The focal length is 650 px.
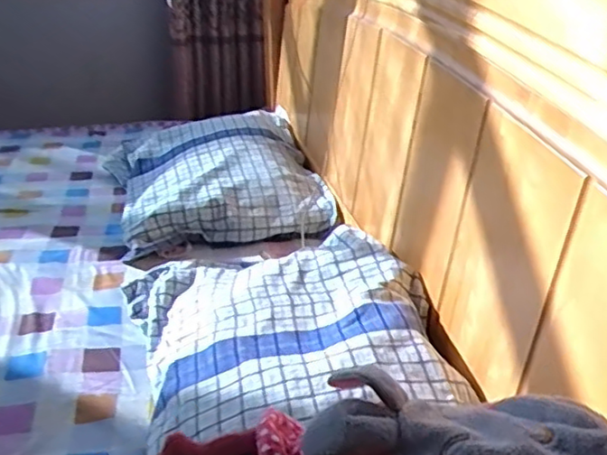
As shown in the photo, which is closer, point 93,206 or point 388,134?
point 388,134

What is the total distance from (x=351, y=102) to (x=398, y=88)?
0.208 m

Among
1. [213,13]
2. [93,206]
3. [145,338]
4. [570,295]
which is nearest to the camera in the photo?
[570,295]

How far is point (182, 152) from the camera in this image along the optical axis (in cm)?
142.4

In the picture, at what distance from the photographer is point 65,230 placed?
1257 millimetres

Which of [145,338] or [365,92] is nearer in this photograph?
[145,338]

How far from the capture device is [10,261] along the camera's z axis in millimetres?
1126

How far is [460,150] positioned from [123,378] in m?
0.551

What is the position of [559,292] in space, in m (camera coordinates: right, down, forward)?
(0.237, 0.060, 0.599)

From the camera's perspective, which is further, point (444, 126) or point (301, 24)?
point (301, 24)

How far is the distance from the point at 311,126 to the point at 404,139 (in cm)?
60.4

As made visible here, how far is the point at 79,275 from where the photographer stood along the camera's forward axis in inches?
44.58

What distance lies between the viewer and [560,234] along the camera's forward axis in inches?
23.61

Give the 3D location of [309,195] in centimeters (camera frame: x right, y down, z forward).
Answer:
(1.2, -6.3, 126.6)

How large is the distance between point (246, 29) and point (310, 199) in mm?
964

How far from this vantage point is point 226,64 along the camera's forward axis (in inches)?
81.61

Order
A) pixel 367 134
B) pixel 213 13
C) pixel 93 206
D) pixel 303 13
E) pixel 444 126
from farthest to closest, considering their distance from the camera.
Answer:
1. pixel 213 13
2. pixel 303 13
3. pixel 93 206
4. pixel 367 134
5. pixel 444 126

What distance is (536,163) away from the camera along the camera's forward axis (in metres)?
0.631

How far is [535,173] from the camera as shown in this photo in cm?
63.1

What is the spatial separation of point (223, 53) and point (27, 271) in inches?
45.82

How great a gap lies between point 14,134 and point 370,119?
3.505ft

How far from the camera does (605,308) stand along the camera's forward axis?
0.530m

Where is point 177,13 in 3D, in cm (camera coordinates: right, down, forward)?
(-36.2, -61.6, 185.4)
